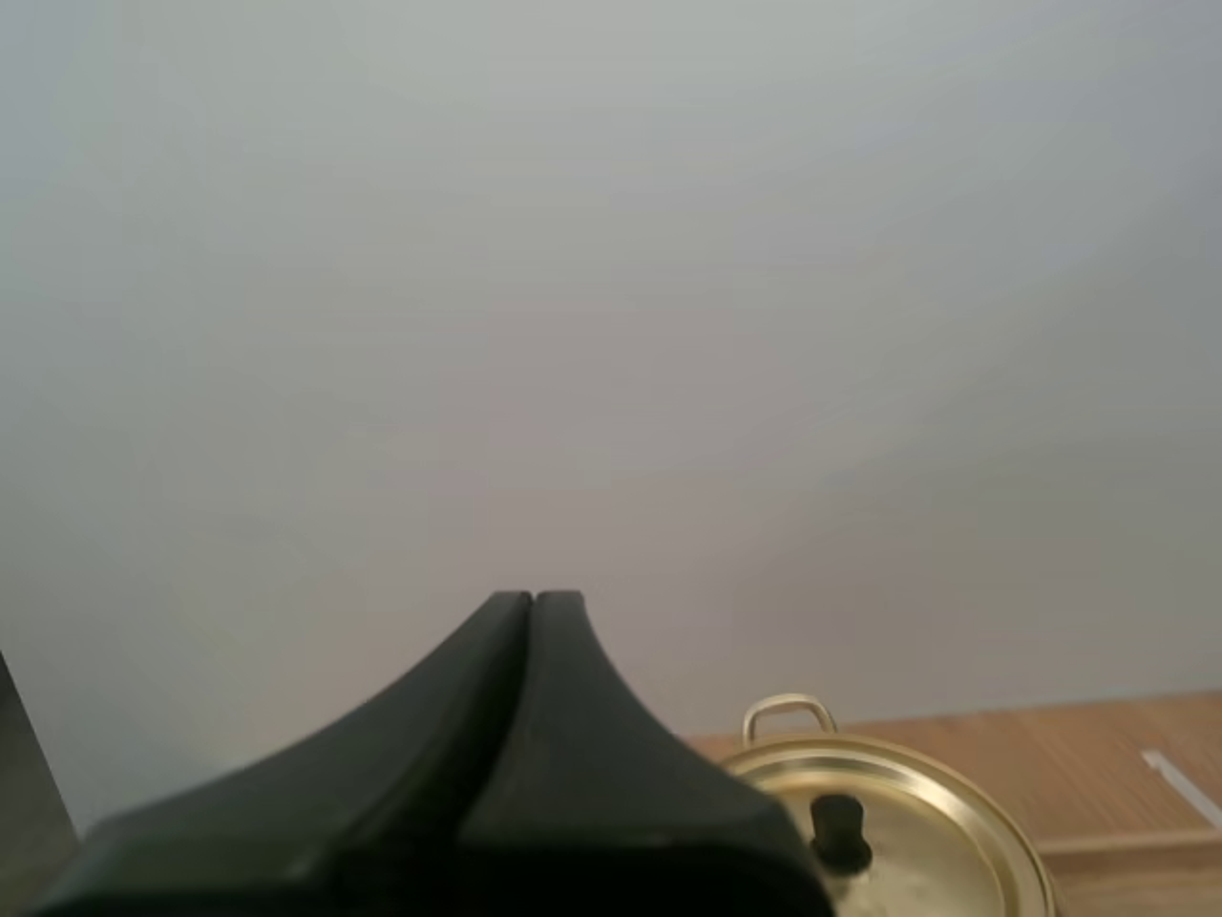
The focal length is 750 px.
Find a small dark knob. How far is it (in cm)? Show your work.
Pixel: (837, 812)
Opposite edges: (815, 836), (861, 833)
Span in the image = sqrt((861 - 815)**2 + (836 - 833)**2) = 46 px
True span ~ 1.9 cm
Depth = focal length * true span / span in the image = 750 * 1.9 / 46 = 31.0 cm
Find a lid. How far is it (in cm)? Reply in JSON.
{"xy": [905, 839], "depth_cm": 33.6}
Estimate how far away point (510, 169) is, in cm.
44.2
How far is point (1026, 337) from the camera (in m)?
0.47
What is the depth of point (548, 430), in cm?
48.8
